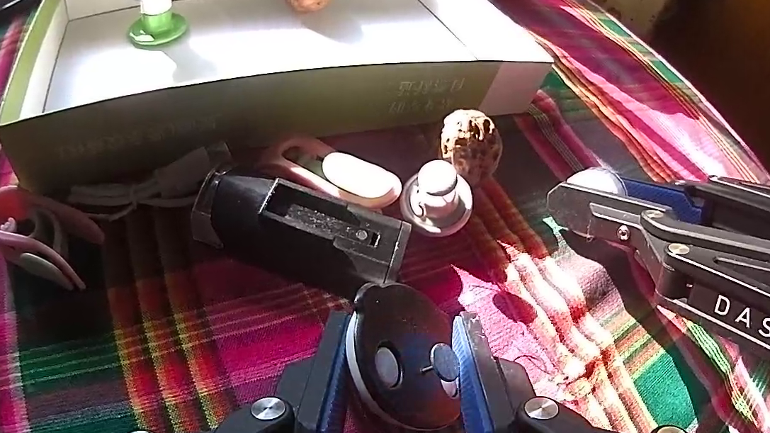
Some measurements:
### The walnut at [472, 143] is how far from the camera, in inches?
6.3

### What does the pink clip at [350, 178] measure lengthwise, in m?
0.046

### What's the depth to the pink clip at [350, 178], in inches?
5.5

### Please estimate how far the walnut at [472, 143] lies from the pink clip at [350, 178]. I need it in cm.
5.0

